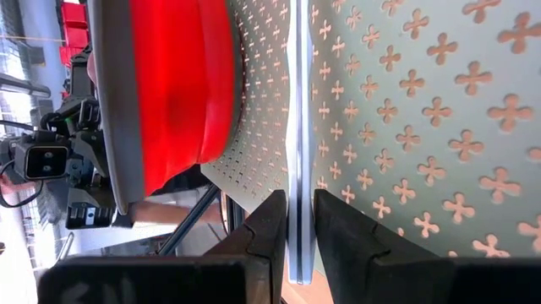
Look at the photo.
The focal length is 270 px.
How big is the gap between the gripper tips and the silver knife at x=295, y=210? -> ~0.8 centimetres
